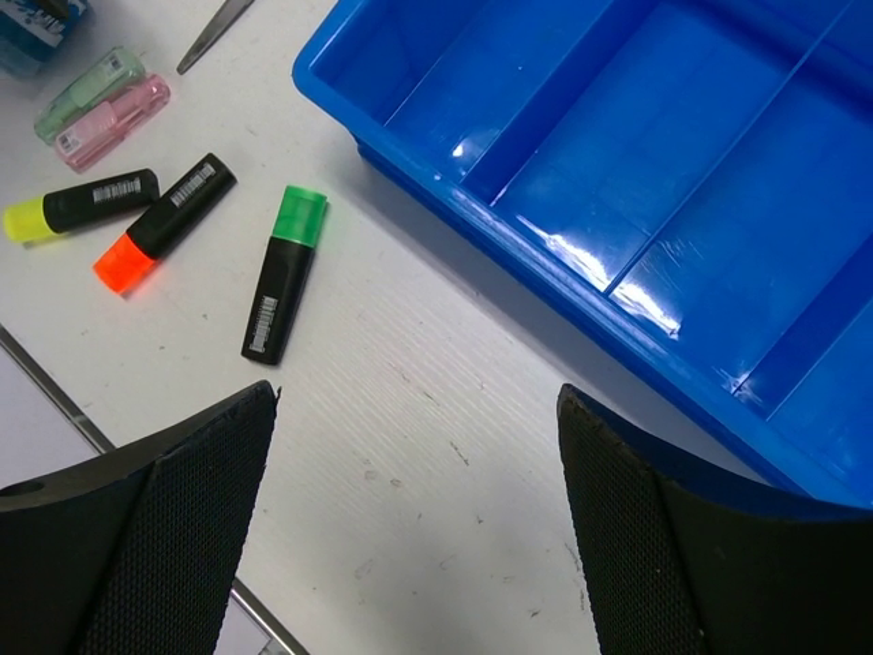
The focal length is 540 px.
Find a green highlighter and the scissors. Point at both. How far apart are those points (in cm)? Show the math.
Green highlighter: at (292, 244), depth: about 30.9 cm
Scissors: at (201, 47), depth: about 34.7 cm
Difference in the image plane: about 15.5 cm
Depth difference = 34.7 - 30.9 = 3.8 cm
Straight-line distance = sqrt(difference in the image plane^2 + depth difference^2) = sqrt(15.5^2 + 3.8^2) = 16.0 cm
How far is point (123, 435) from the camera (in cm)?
33.4
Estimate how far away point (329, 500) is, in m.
0.306
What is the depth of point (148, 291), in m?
0.340
